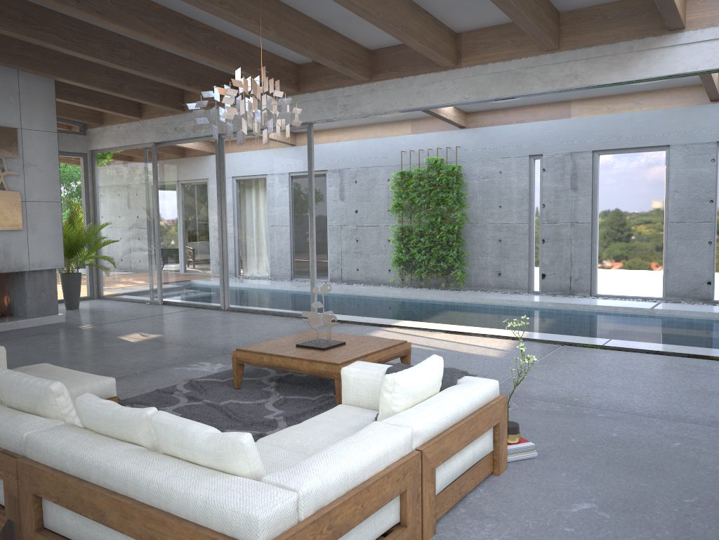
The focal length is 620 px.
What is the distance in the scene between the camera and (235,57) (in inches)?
296

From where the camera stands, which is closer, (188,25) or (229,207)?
(188,25)

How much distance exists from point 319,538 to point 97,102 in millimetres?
9363

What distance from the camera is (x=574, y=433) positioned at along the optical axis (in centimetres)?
402

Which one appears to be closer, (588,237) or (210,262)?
(210,262)

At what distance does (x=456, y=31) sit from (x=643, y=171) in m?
4.80

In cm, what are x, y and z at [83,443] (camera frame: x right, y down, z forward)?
(-110, 69, 248)

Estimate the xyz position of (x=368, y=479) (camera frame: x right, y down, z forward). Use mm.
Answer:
(33, 789, 2353)

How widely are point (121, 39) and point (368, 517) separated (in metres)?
7.02

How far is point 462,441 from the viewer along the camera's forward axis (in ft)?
9.73

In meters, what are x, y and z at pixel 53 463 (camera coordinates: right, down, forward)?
(-1.23, 0.77, 2.50)

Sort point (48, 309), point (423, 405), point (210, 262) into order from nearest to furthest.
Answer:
point (423, 405), point (48, 309), point (210, 262)

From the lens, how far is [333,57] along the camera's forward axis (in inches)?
282

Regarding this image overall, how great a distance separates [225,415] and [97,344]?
3442 millimetres

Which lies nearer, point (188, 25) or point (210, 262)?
point (188, 25)

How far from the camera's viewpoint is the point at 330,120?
8.37m

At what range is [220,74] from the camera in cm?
886

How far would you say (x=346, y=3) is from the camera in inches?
216

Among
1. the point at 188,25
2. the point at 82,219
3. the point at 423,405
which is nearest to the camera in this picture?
the point at 423,405

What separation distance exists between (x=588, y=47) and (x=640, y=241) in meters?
4.87

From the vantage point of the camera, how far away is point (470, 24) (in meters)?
6.89

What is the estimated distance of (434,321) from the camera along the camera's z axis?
884 centimetres

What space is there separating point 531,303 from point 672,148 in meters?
3.27
